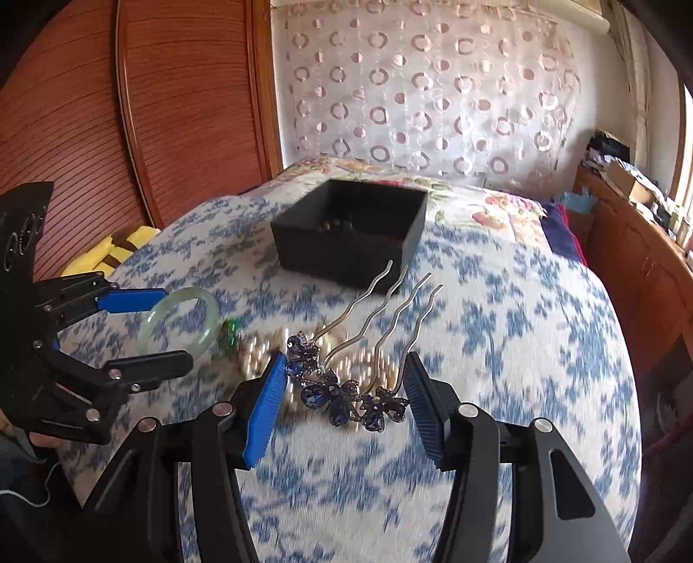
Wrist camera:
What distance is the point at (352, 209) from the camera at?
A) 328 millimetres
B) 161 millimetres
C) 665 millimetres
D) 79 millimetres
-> A)
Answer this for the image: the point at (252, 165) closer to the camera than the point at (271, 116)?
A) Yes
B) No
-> A)
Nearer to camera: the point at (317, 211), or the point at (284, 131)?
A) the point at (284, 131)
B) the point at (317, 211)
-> B)
